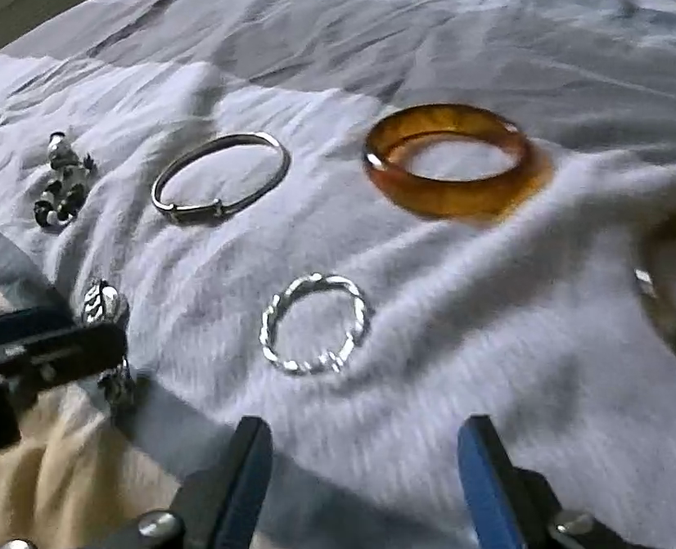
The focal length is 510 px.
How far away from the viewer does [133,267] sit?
0.211 meters

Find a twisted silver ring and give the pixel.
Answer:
[314, 323]

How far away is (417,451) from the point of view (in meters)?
0.131

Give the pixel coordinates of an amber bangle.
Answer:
(452, 159)

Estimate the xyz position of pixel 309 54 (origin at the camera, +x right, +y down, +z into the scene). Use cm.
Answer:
(-2.1, -15.2, 32.5)

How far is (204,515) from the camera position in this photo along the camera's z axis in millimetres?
79

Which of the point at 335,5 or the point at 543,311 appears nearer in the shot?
the point at 543,311

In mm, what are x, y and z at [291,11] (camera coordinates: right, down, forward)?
(-41, -222, 383)

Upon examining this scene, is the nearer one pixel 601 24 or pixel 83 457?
pixel 83 457

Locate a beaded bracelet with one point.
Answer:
(61, 182)

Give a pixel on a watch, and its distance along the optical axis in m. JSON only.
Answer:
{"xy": [106, 305], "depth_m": 0.198}

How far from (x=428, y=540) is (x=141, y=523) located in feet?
0.241

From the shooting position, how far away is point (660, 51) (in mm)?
269

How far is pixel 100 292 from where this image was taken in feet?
0.664

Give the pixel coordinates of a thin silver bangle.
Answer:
(218, 186)

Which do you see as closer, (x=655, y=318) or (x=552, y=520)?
(x=552, y=520)

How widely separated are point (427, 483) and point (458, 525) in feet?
0.048

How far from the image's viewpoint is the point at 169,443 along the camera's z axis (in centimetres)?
15.0

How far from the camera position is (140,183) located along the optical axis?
0.247m

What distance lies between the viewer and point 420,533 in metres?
0.115

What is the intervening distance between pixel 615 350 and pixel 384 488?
8.3 cm

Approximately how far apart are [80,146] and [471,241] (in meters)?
0.260
